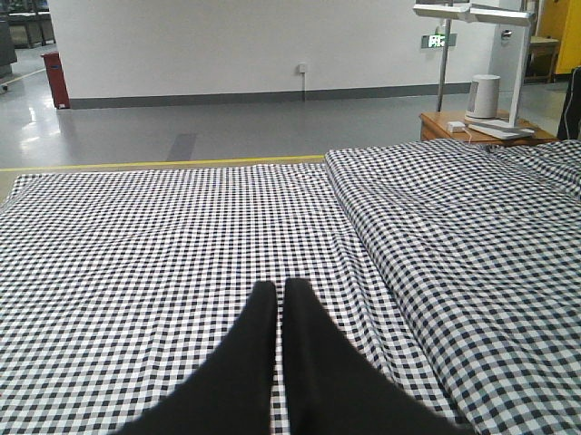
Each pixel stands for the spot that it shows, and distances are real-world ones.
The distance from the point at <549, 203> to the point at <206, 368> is 1.116 m.
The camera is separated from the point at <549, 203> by 1.010 m.
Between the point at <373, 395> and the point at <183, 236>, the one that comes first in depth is the point at <373, 395>.
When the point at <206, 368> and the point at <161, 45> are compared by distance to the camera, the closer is the point at <206, 368>.
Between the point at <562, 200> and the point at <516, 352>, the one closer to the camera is the point at <516, 352>.
